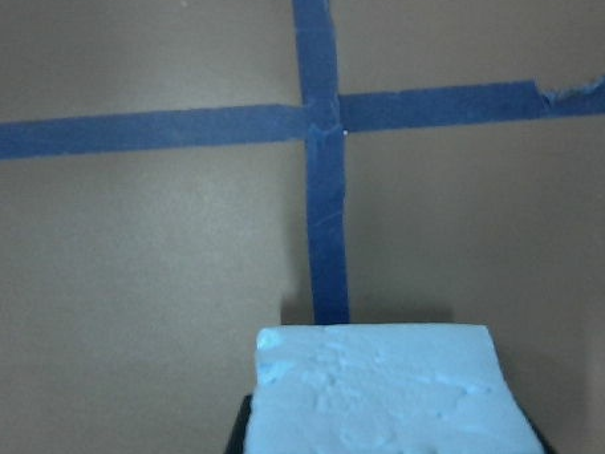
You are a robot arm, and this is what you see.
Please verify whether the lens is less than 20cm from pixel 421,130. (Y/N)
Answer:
Y
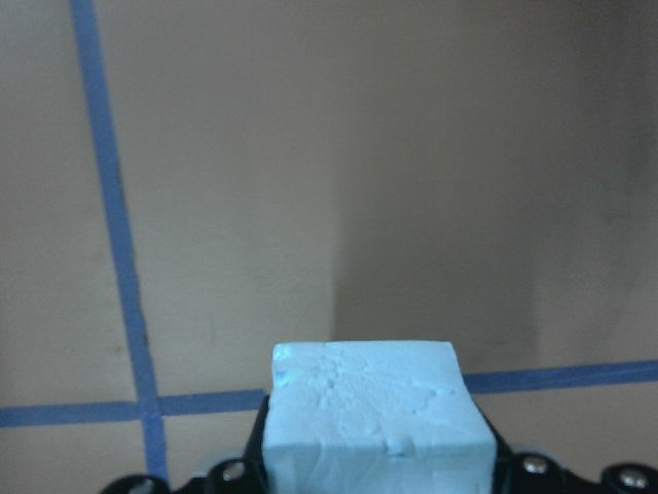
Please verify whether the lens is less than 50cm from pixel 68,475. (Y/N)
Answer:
Y
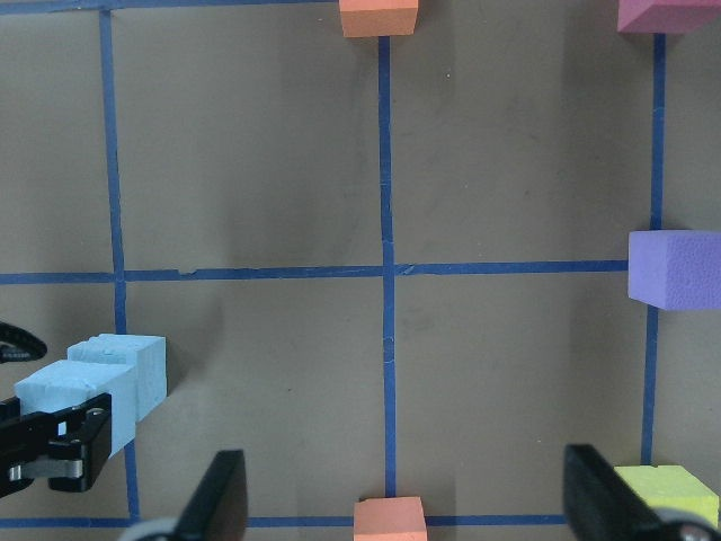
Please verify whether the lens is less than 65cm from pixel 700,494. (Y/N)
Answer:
Y
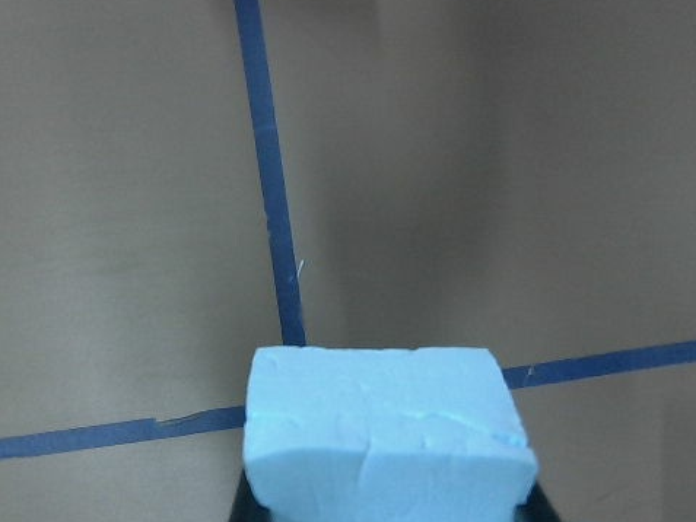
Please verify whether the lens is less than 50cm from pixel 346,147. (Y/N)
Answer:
Y
